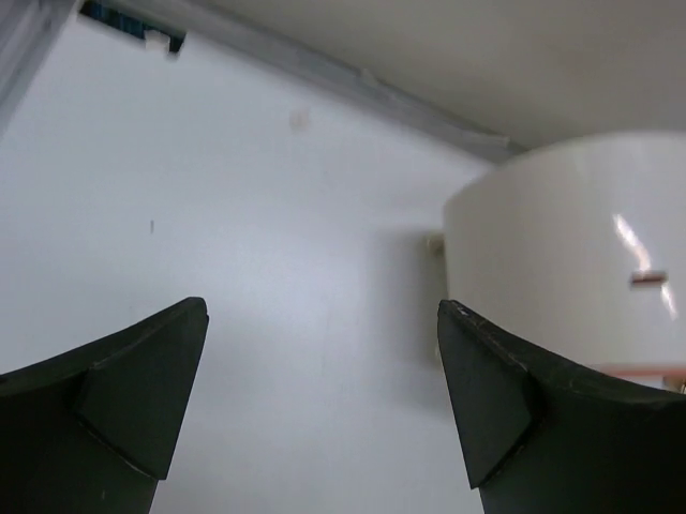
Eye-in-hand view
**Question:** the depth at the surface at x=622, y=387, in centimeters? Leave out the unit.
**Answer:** 7.2

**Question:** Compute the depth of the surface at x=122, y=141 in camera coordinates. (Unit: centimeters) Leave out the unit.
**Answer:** 42.9

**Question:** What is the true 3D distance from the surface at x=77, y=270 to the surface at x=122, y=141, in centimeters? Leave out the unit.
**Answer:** 13.8

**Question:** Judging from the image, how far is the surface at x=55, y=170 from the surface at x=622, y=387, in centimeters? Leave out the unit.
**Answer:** 47.6

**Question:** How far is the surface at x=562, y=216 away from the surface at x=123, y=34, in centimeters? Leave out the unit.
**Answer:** 47.3

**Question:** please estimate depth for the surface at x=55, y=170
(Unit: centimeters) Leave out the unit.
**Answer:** 40.5

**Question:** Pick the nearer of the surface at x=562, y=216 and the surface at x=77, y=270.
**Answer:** surface at x=562, y=216

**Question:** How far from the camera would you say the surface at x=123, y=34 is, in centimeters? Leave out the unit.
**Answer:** 45.2

